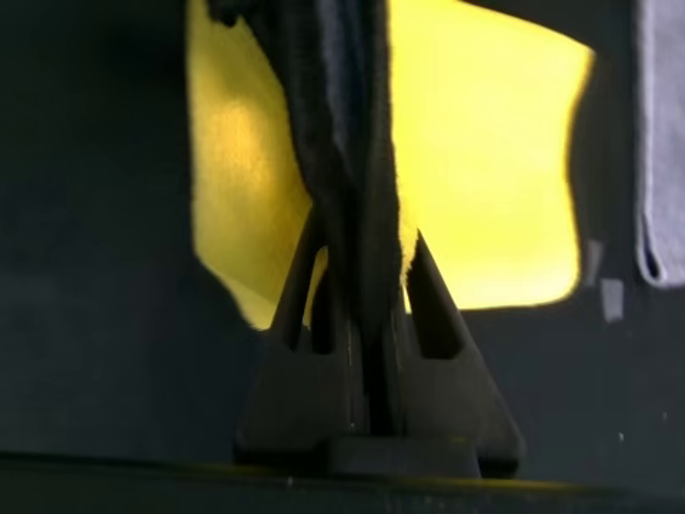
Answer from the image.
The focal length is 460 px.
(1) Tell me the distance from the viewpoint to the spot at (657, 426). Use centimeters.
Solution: 35.2 cm
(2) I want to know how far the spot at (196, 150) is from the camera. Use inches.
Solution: 7.0 in
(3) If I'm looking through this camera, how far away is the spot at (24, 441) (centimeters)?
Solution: 15.0 cm
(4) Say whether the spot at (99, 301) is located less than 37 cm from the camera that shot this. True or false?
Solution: true
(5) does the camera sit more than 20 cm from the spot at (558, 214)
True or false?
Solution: true
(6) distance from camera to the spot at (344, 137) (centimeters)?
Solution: 10.6 cm
